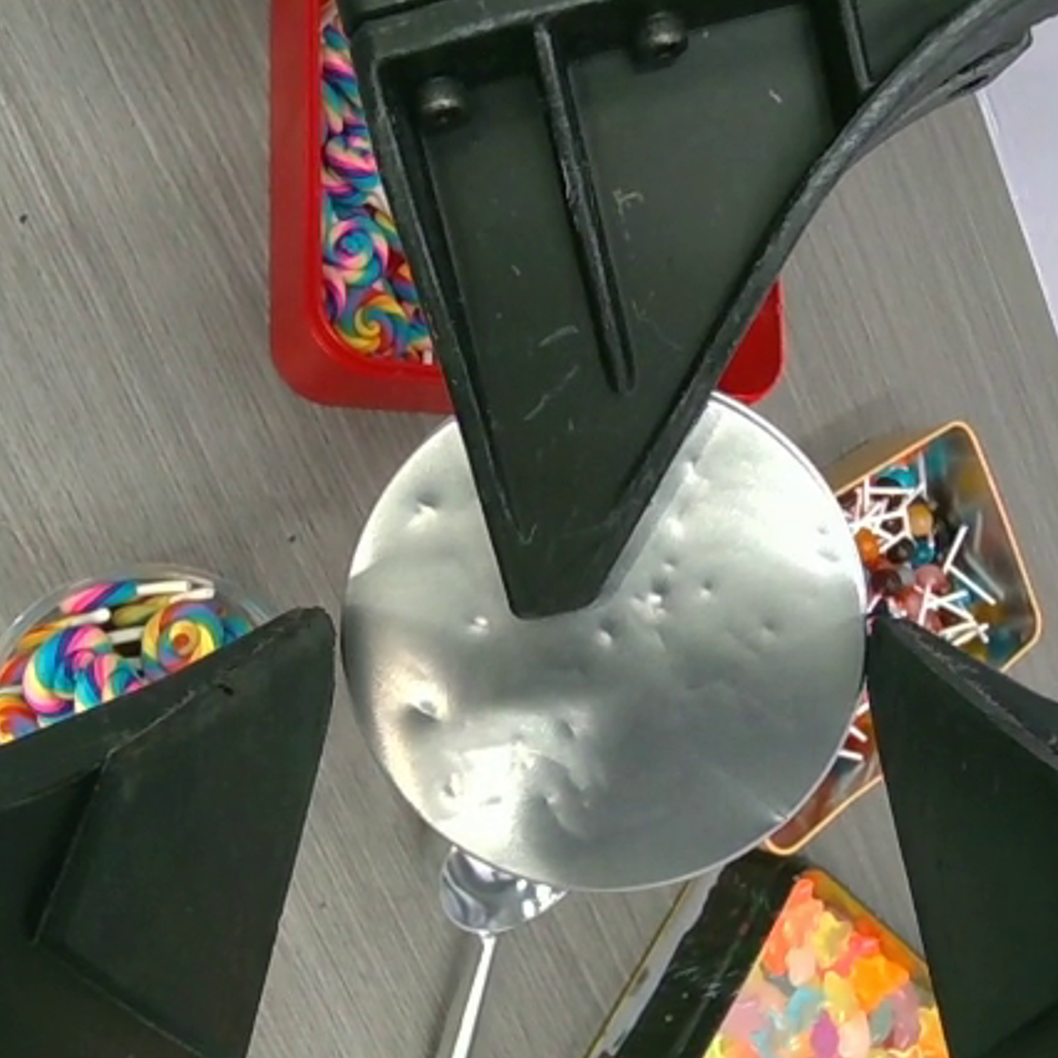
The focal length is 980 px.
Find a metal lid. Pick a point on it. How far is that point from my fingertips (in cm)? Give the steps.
Where the fingertips would meet: at (596, 641), depth ≈ 14.9 cm
Metal lid: at (624, 741), depth ≈ 14.7 cm
Ahead = object depth - fingertip depth = 14.7 - 14.9 = -0.2 cm
Right of the fingertips ≈ 0.4 cm
Down from the fingertips ≈ 1.5 cm
Total distance = √(ahead² + right² + down²) = √((-0.2)² + 0.4² + 1.5²) = 1.6 cm
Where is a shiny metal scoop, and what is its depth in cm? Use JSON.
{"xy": [488, 902], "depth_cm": 32.8}
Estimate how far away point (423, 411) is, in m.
0.362
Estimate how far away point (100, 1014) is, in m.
0.082
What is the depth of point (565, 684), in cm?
14.6
